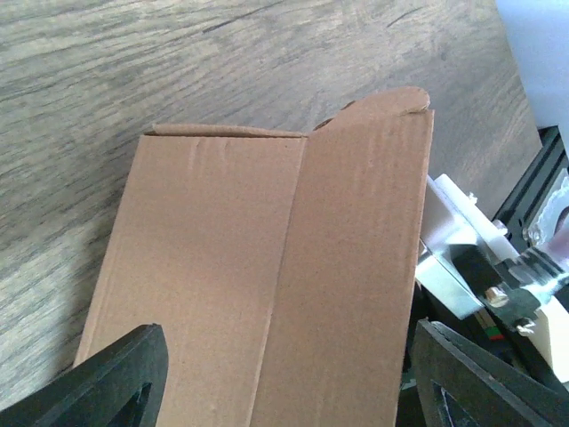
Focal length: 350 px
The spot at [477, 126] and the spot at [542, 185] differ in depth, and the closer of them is the spot at [477, 126].
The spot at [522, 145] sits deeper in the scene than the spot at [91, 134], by 28.9 centimetres.
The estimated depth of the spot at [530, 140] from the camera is 49.1 centimetres.
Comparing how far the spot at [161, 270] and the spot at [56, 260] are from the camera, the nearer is the spot at [161, 270].
